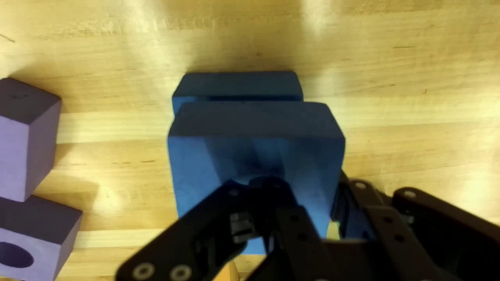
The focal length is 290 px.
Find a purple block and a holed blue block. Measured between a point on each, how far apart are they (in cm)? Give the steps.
Purple block: pixel (30, 105), depth ~ 18.1 cm
Holed blue block: pixel (236, 139), depth ~ 12.1 cm
Offset across the image ~ 13.5 cm
Depth offset = 18.1 - 12.1 = 6.0 cm
Total distance = sqrt(offset across the image**2 + depth offset**2) = sqrt(13.5**2 + 6.0**2) = 14.8 cm
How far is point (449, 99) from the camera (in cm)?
19.6
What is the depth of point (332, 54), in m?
0.180
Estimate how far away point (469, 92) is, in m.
0.193
